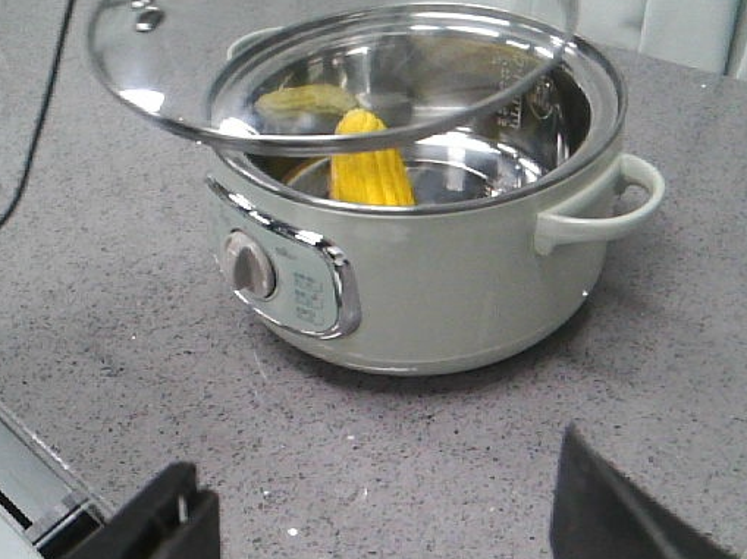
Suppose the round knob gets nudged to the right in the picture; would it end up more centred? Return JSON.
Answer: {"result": "yes"}
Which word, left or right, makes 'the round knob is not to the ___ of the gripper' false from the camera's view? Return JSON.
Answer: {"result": "left"}
